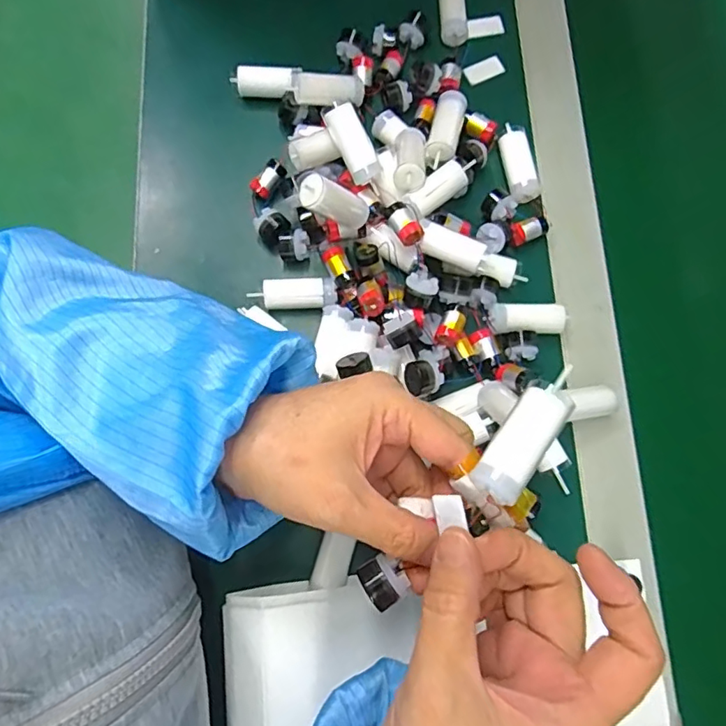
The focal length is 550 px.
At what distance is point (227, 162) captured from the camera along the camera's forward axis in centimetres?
41.2

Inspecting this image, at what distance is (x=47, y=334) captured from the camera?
0.824 feet

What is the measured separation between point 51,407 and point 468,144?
0.316 meters

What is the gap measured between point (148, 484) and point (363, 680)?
13.2 centimetres

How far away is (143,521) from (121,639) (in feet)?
0.218

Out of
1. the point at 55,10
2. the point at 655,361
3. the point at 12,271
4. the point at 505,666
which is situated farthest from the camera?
the point at 55,10

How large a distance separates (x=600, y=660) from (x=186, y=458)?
0.173 meters

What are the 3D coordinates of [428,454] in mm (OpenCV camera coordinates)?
(29, 40, 237)

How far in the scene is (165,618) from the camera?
0.242 metres

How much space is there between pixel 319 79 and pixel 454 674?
36.3cm

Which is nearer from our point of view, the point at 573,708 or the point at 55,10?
the point at 573,708

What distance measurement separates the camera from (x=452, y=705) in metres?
0.187

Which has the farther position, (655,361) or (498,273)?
(655,361)

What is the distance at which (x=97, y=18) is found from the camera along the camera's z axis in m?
1.294

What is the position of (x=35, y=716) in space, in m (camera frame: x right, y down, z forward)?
(-0.111, 0.120, 0.185)

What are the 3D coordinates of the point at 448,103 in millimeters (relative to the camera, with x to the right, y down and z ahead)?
(60, -183, 385)

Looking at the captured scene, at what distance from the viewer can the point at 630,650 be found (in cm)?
19.8

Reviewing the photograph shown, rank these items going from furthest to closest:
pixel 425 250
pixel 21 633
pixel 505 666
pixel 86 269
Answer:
pixel 425 250 → pixel 86 269 → pixel 505 666 → pixel 21 633

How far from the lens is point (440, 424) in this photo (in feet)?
0.779

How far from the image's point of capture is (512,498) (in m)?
0.223

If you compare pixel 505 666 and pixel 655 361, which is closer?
pixel 505 666

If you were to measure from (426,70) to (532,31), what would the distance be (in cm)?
11.5

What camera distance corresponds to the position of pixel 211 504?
8.41 inches
